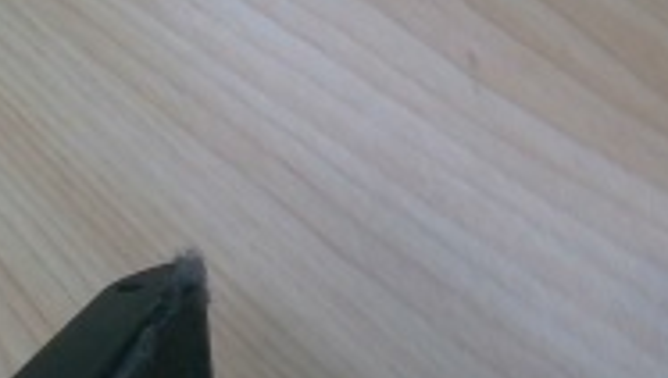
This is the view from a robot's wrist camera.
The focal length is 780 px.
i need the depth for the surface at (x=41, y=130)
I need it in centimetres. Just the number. 15.5
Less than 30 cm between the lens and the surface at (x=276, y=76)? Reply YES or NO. YES
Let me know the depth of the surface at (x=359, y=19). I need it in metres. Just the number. 0.170
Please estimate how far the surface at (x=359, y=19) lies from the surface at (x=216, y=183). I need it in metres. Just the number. 0.049
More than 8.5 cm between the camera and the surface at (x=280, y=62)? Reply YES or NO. YES
